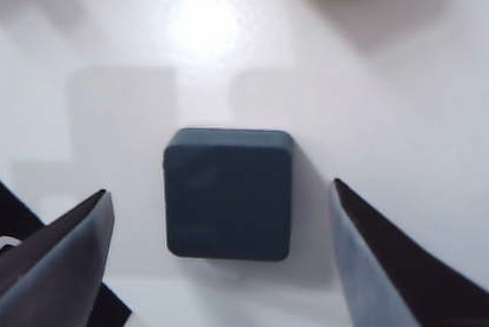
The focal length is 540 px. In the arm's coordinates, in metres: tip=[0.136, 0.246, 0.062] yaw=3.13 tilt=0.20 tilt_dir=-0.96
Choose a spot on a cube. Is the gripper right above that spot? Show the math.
Cube: pixel (227, 190)
Spot straight below the gripper: (219, 200)
Offset right in the image ≈ 0.002 m
Offset up in the image ≈ 0.003 m
Image right, in the arm's axes = (cos(yaw), sin(yaw)) = (cos(3.13), sin(3.13)) = (-1.000, 0.012)
Image up, in the arm's axes = (-sin(yaw), cos(yaw)) = (-0.012, -1.000)
Move = offset right * image right + offset up * image up = 0.002 * (-1.000, 0.012) + 0.003 * (-0.012, -1.000) = (-0.002, -0.003) m
Target = tip + move = (0.136, 0.246) + (-0.002, -0.003) = (0.134, 0.243) m
Distance to move = sqrt((-0.002)^2 + (-0.003)^2) = 0.004 m
Lined up (within 0.02 m)? 0.004 < 0.02, so yes
